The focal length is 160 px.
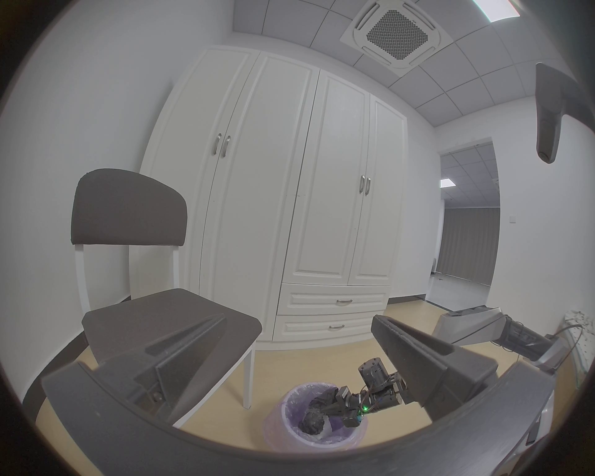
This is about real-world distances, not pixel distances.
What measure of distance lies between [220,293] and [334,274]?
2.001 feet

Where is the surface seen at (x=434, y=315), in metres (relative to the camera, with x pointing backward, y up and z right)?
(-1.488, -0.949, 1.692)

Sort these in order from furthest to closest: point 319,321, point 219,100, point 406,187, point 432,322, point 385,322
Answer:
point 432,322 → point 406,187 → point 319,321 → point 219,100 → point 385,322

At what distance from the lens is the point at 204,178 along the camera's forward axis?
2.108 ft

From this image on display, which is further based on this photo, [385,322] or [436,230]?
[436,230]

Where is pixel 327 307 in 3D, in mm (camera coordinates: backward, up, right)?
(-886, -400, 174)

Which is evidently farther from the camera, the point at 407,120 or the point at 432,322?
the point at 407,120

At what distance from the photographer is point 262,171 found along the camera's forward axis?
0.716 m

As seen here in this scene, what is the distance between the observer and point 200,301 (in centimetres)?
45.3

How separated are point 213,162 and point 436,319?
250.3 centimetres

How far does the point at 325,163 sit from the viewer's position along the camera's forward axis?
800mm

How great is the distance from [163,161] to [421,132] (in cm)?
303.9

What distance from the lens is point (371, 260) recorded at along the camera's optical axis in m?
0.951

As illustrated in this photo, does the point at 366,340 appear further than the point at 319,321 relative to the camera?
Yes

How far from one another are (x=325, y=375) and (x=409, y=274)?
1.851 m

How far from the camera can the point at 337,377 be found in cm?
66.7

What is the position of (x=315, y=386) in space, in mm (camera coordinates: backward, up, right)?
(-402, -477, 59)

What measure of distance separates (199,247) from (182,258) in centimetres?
10.0

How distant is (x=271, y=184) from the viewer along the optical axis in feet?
2.407

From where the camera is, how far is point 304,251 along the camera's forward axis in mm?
815

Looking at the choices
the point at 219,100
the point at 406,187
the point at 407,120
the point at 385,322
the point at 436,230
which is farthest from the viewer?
the point at 436,230

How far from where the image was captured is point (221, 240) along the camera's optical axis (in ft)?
2.275

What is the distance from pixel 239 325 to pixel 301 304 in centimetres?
50.5
